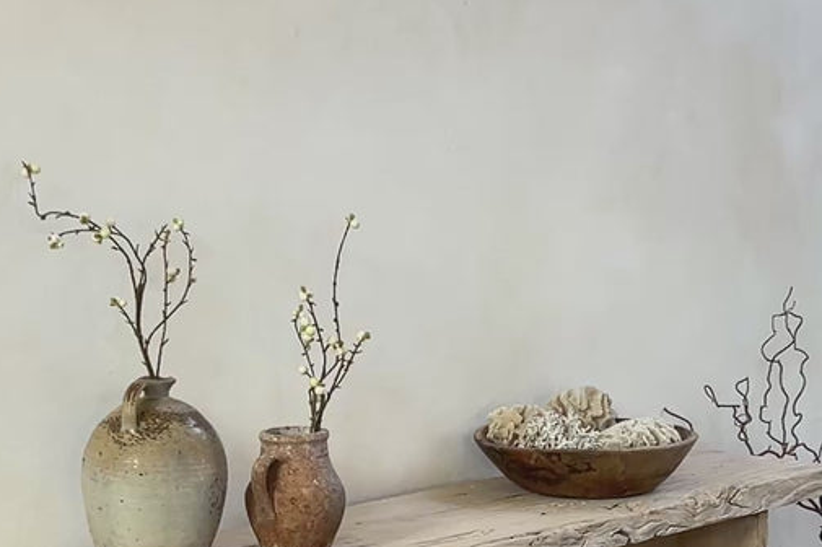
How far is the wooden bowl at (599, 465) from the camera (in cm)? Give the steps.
Edges: (476, 441), (697, 439)
True size ≈ 34.3 cm
Apparent size = √((697 - 476)² + (441 - 439)²) = 221 px
Focal length ≈ 1590 px
Depth = focal length · true size / apparent size = 1590 · 34.3 / 221 = 246.8 cm
